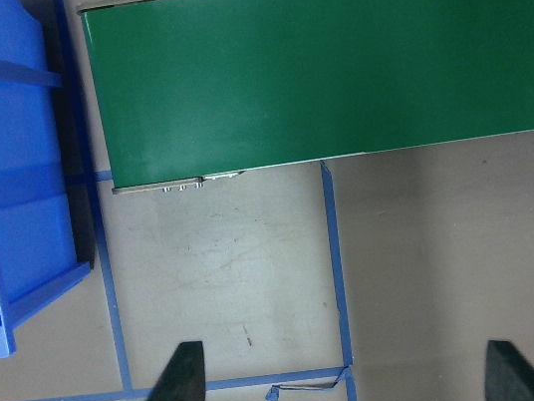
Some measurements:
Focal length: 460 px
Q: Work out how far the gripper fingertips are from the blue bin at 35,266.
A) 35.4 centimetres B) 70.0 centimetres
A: A
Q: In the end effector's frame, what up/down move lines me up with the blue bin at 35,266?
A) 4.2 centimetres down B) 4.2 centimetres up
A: A
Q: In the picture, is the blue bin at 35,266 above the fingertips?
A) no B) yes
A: B
